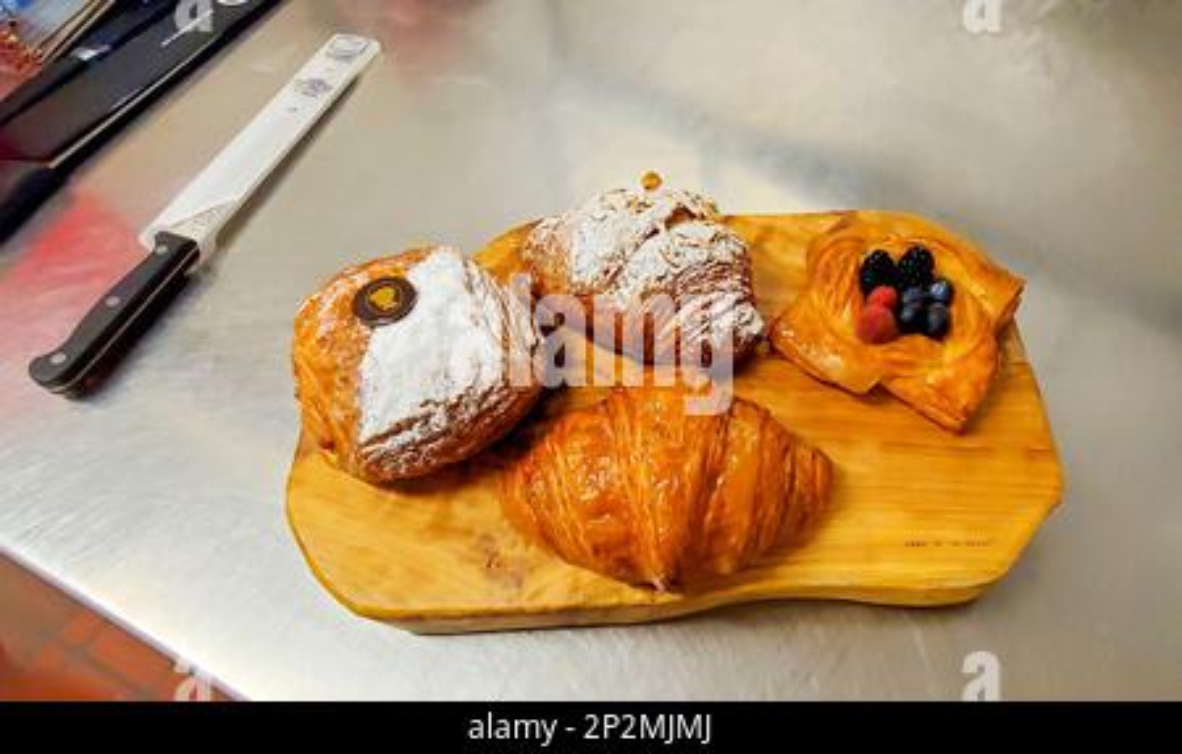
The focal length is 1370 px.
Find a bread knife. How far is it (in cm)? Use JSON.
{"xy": [203, 216], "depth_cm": 86.3}
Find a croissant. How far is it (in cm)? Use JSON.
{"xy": [665, 487], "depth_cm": 63.6}
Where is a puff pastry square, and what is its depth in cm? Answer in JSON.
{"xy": [912, 355], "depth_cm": 71.0}
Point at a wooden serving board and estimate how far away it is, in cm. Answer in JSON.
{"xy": [852, 555], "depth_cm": 67.8}
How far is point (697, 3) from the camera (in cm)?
107.4
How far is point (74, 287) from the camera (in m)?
0.865
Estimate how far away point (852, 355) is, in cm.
71.1
